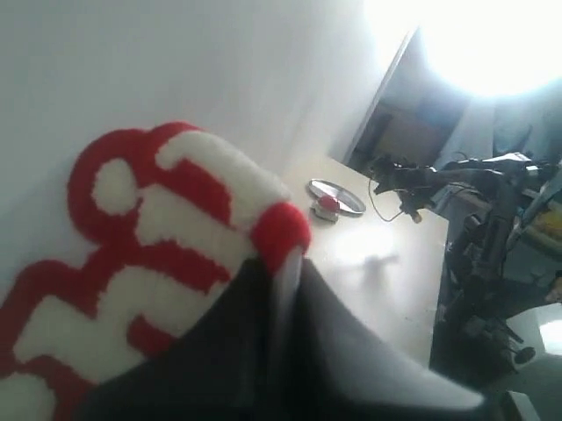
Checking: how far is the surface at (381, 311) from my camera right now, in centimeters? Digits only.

117.3

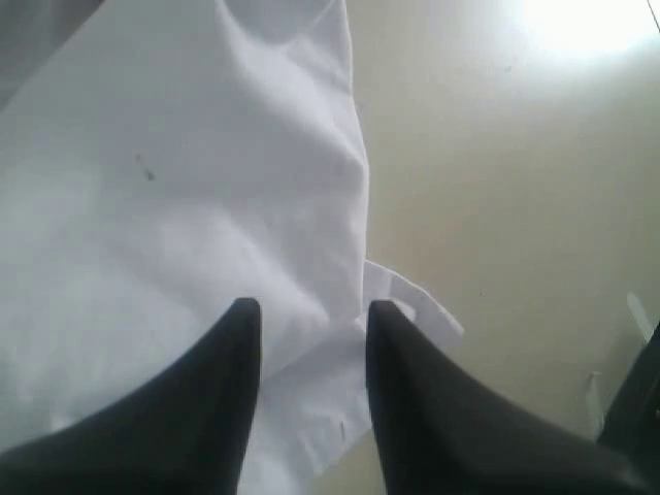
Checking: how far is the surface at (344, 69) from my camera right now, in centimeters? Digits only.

33.4

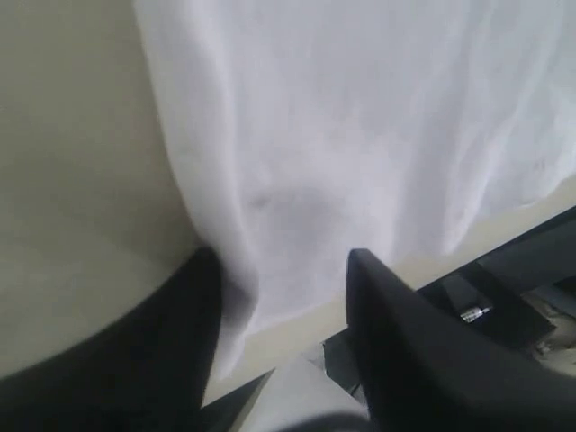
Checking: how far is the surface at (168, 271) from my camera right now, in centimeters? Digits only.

11.3

